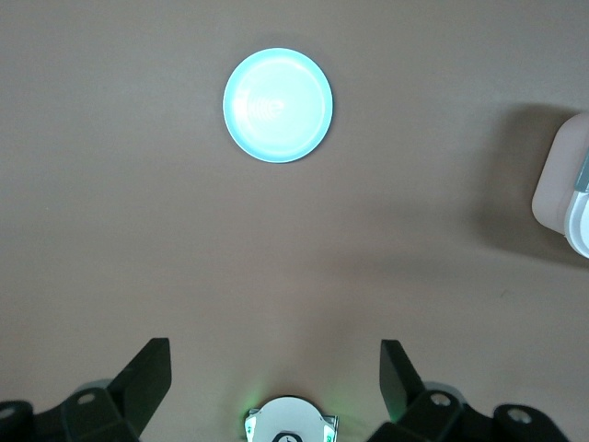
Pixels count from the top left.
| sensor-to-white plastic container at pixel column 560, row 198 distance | 52.9 cm |
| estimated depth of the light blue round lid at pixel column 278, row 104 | 60.5 cm |
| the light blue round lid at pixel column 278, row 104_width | 18.4 cm |
